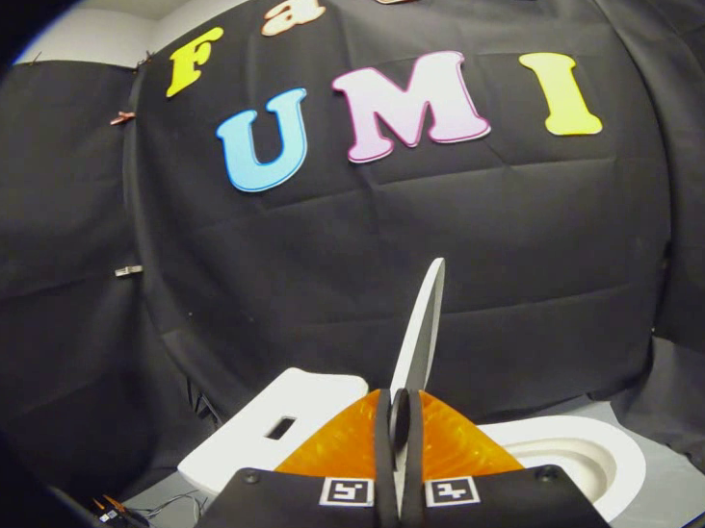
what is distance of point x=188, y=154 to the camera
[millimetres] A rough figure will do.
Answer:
About 908 mm.
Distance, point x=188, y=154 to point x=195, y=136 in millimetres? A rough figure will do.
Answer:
Somewhere around 74 mm.
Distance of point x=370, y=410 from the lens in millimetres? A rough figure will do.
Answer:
Point x=370, y=410 sits about 119 mm away.
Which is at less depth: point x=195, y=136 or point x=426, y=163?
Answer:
Point x=426, y=163 is in front.
